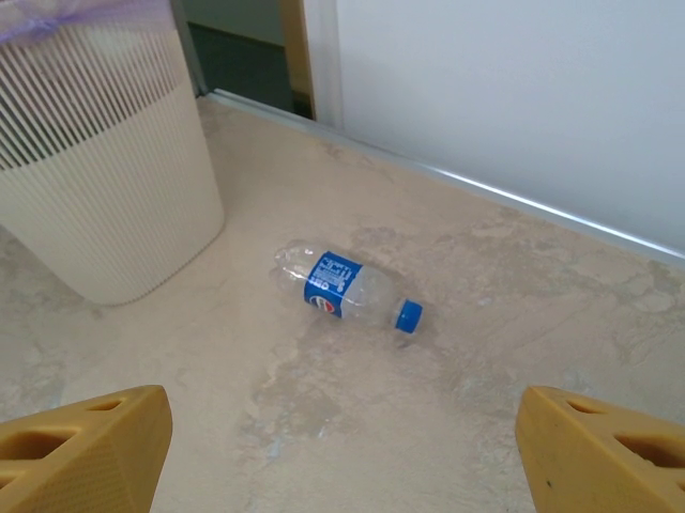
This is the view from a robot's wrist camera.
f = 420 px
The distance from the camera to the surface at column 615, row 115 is 489 millimetres.
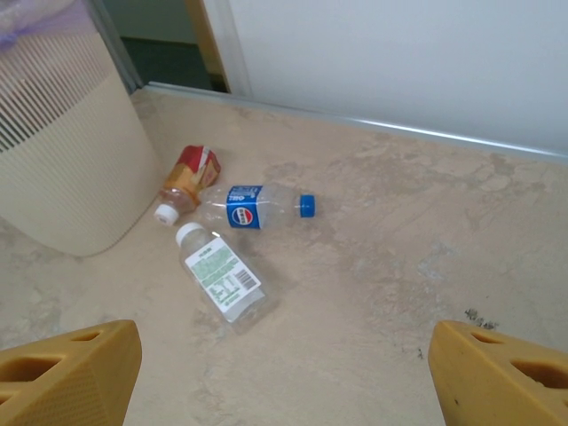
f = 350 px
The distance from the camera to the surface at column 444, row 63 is 547 millimetres.
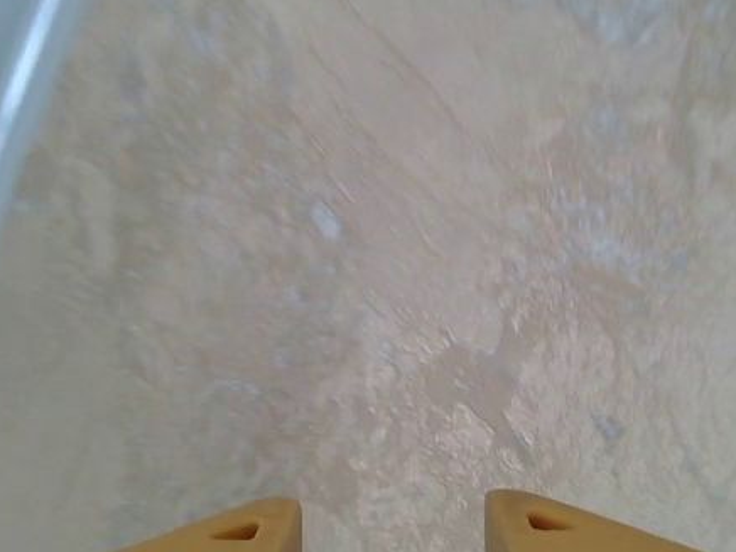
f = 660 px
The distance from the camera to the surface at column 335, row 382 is 233 millimetres.
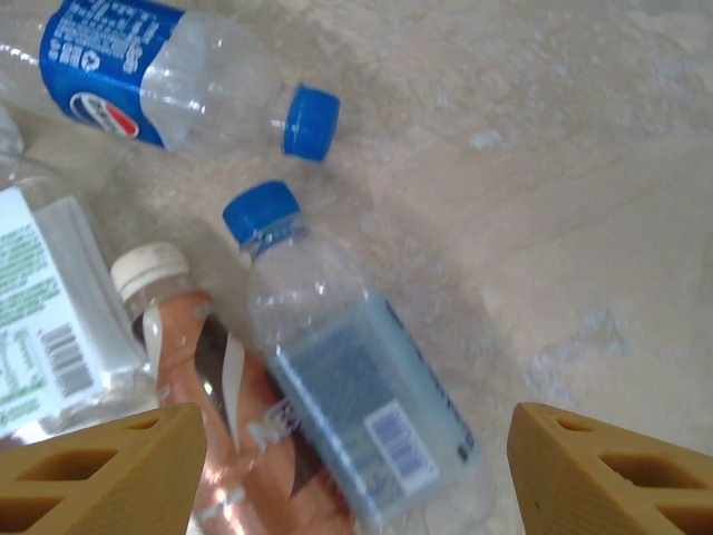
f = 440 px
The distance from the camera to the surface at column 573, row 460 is 68 millimetres.
